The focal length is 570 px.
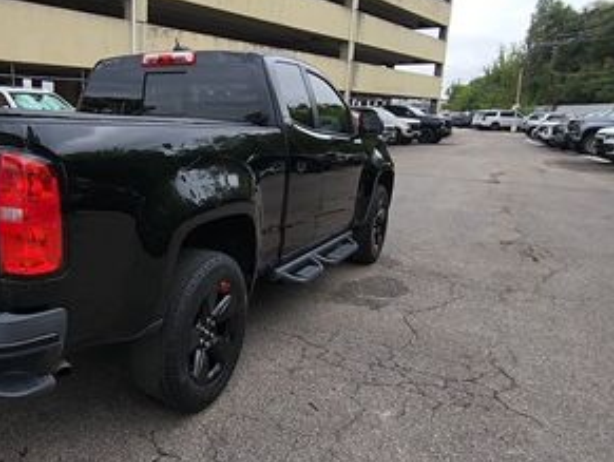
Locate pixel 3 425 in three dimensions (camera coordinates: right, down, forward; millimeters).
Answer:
(-1486, 964, 2527)

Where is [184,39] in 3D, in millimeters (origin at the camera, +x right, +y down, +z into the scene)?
(-4928, -7625, 22357)

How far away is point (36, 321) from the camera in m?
1.85

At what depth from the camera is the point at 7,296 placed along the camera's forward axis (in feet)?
6.05

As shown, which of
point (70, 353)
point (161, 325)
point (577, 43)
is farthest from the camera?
point (577, 43)

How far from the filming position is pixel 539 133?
3289 cm

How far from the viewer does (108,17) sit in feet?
59.9

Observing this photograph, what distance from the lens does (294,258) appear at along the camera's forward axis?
4.20 m

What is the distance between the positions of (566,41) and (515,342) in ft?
271

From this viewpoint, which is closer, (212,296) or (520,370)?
(212,296)

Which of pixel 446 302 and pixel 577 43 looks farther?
pixel 577 43

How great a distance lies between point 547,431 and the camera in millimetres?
3271

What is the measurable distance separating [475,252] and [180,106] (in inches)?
174

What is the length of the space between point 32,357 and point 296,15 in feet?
93.2

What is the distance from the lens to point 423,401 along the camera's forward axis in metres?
3.40

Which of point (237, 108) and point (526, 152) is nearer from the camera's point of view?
point (237, 108)

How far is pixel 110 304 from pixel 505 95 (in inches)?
3605

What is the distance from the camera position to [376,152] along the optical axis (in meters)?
5.79

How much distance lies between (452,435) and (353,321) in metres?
1.50

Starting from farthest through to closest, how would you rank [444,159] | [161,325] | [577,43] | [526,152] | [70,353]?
[577,43] → [526,152] → [444,159] → [161,325] → [70,353]

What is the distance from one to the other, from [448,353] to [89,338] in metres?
2.64

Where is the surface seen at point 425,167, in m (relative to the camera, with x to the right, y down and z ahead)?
(3.08, -1.77, 17.53)

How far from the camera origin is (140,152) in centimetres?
230
